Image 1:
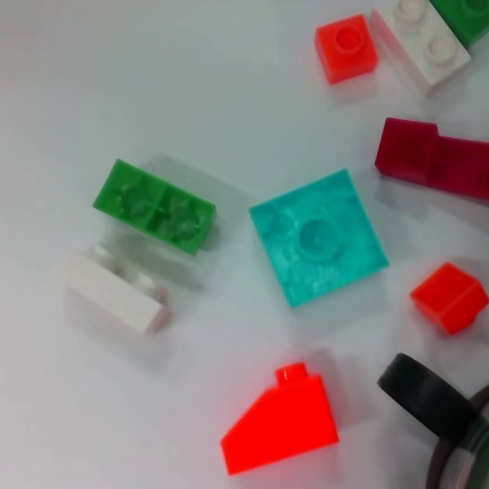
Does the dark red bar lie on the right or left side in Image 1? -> Right
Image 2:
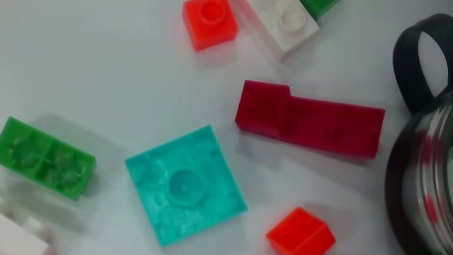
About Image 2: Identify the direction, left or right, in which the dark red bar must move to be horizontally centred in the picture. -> Left
